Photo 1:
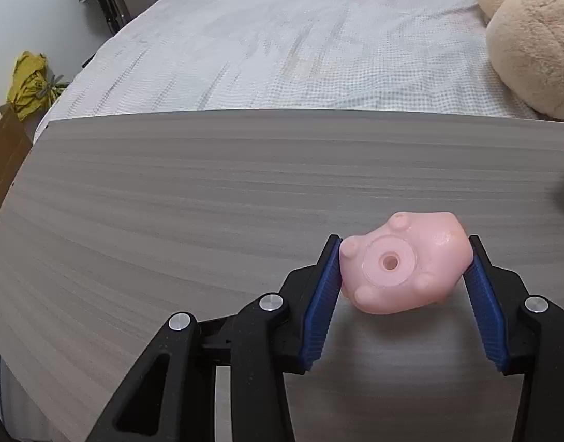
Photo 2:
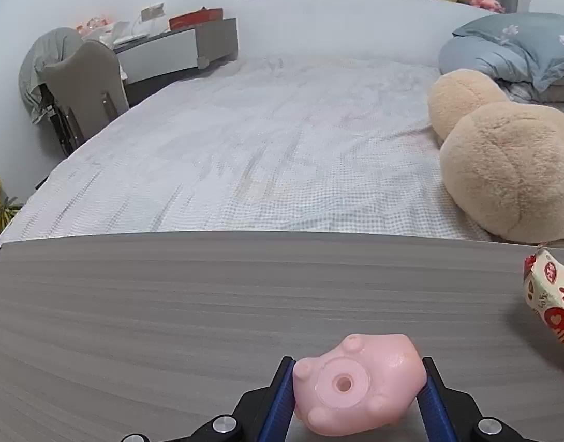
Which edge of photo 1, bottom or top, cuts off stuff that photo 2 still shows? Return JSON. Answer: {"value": "top"}
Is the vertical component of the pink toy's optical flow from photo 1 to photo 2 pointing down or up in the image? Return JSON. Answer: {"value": "down"}
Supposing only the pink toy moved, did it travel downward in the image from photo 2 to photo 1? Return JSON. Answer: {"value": "no"}
